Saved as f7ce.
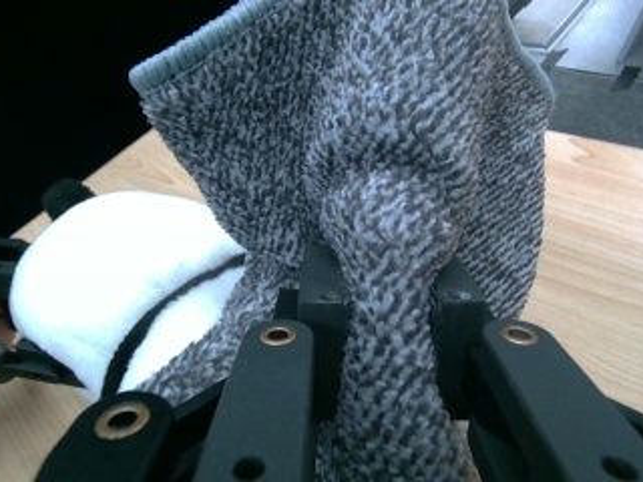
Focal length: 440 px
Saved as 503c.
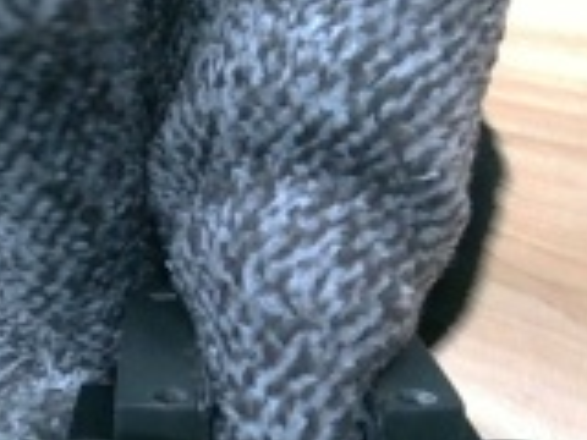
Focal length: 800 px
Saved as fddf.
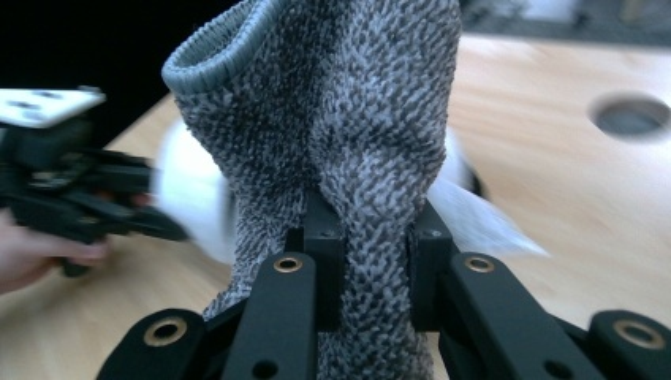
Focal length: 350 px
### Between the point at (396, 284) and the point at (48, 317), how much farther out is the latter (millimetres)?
~253 mm

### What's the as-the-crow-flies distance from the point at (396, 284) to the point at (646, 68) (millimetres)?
~348 mm

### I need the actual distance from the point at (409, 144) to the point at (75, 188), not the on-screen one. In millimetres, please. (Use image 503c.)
~38 mm

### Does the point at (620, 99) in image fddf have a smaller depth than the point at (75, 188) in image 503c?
no

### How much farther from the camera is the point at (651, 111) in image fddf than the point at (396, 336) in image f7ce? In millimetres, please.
189 mm

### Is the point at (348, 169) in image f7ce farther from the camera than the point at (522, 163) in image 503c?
no

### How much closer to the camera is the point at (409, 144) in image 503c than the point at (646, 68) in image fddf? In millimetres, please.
204 mm

